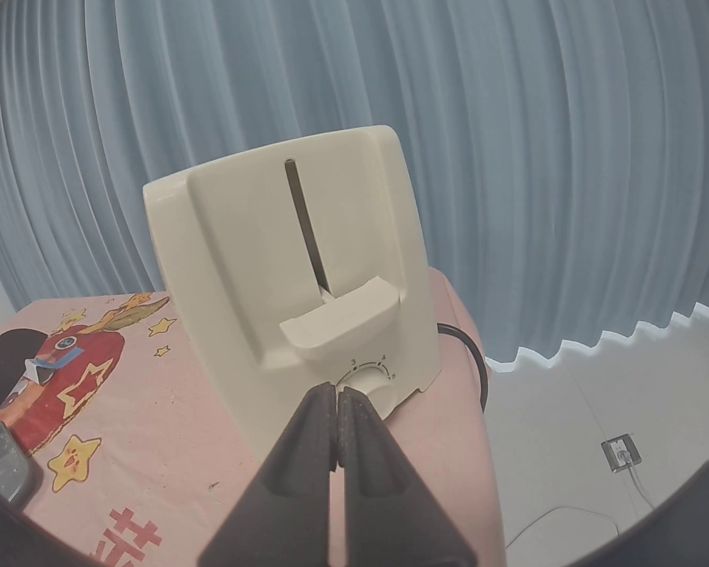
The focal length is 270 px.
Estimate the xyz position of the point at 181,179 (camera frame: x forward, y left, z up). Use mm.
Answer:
(79, 59, 34)

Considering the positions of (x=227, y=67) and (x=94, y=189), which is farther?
(x=94, y=189)

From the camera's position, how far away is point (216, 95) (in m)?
0.665

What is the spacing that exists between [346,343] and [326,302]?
19 mm

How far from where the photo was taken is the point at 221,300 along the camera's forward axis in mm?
96

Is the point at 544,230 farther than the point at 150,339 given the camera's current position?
Yes

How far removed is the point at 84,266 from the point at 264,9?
158.8 centimetres

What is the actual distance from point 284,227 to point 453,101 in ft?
2.516

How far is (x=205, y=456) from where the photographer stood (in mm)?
154

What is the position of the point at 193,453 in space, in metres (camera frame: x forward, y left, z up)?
(0.156, 0.106, -0.119)

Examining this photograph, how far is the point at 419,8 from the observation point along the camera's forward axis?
0.501 meters

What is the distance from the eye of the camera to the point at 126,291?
3.682ft

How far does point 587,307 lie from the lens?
34.81 inches

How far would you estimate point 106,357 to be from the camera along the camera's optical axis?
0.873ft

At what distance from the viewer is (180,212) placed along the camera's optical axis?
3.18 inches

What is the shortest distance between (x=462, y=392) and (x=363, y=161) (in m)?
0.154

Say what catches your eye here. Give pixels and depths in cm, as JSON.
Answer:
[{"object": "lever", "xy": [341, 321], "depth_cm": 10.9}]

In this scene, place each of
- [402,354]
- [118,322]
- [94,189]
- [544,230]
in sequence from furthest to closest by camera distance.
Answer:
[94,189] → [544,230] → [118,322] → [402,354]
